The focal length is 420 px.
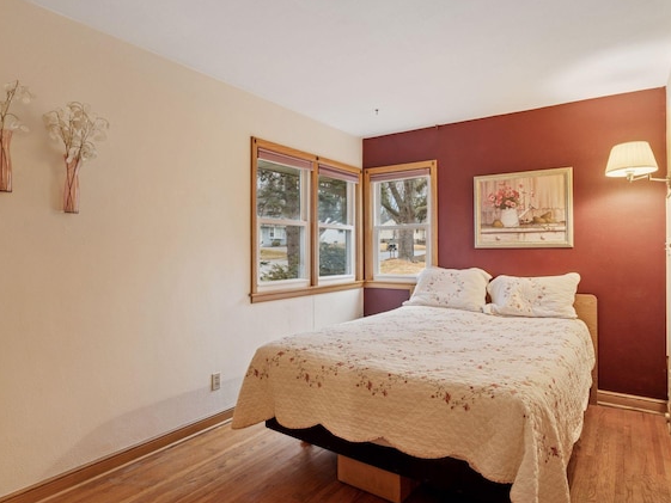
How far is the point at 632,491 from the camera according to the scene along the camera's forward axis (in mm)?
1987

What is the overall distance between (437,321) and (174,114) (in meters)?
2.28

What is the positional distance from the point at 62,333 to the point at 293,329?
1.77 meters

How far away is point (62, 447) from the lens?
2.16 metres

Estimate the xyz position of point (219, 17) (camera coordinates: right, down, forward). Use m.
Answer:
(-0.60, -1.22, 2.19)

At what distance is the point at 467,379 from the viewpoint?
1716 mm

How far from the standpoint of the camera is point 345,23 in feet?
7.30

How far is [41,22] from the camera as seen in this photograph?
2107 mm

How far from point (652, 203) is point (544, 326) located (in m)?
1.32

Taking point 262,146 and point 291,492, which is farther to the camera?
point 262,146

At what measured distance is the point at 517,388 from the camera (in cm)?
158

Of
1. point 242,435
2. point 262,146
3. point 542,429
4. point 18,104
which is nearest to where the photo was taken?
point 542,429

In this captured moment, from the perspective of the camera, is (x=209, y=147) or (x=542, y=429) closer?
(x=542, y=429)

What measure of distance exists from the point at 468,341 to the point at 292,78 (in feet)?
6.94

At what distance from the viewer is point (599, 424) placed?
9.13 ft

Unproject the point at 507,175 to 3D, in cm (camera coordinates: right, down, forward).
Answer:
(152, -68, 363)

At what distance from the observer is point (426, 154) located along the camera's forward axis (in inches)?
162

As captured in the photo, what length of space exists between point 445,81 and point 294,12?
130 cm

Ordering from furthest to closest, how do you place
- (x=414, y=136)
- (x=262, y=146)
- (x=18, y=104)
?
(x=414, y=136)
(x=262, y=146)
(x=18, y=104)

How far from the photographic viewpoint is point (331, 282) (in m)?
4.07

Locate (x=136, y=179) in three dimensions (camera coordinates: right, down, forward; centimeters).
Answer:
(-117, -42, 251)

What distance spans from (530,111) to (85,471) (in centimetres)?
402

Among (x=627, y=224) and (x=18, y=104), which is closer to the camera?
(x=18, y=104)
